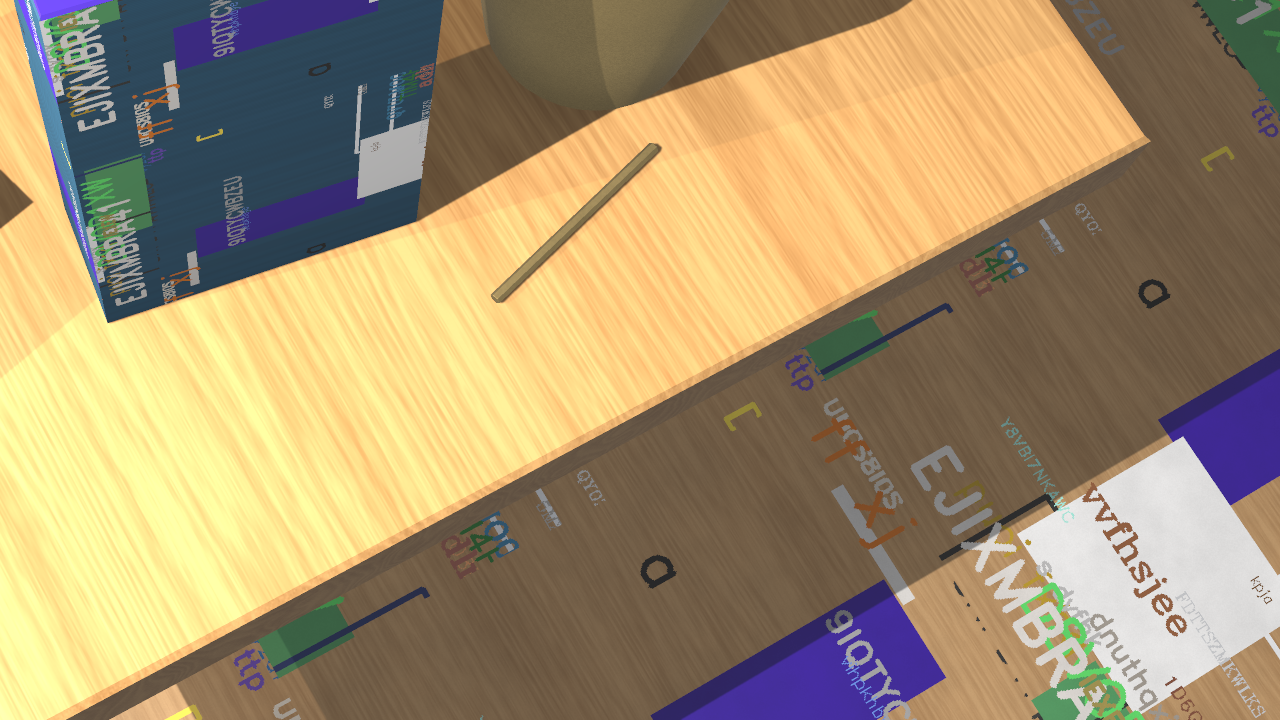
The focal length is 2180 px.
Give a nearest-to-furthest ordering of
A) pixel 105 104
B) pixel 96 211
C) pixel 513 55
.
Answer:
pixel 105 104
pixel 96 211
pixel 513 55

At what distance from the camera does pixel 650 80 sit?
0.629m

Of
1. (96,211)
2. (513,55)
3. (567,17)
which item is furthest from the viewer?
(513,55)

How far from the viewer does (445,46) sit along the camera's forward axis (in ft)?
2.117

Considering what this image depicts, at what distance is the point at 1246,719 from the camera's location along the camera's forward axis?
1.260 meters

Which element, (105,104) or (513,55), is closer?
(105,104)

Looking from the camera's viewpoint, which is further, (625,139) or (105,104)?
(625,139)

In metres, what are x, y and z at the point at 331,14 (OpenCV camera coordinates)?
(-0.069, -0.078, 0.489)

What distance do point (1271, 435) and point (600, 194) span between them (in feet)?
2.637

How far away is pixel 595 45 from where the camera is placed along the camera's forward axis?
0.591 meters

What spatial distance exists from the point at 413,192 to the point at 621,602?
2.150ft

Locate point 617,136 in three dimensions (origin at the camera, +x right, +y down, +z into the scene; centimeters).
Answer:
(-0.7, -6.6, 64.3)

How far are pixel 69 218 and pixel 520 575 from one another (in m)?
0.651

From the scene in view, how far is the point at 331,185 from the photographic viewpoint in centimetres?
57.6

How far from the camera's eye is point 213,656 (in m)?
0.593

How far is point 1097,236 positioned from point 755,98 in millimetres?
744

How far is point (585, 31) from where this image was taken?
583 millimetres

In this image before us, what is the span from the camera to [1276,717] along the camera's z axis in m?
1.264

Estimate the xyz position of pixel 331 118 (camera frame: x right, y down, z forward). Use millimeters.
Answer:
(-76, -60, 538)

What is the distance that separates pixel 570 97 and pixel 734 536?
64.7cm

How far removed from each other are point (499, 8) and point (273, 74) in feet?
0.378

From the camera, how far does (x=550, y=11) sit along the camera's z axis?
0.578 meters
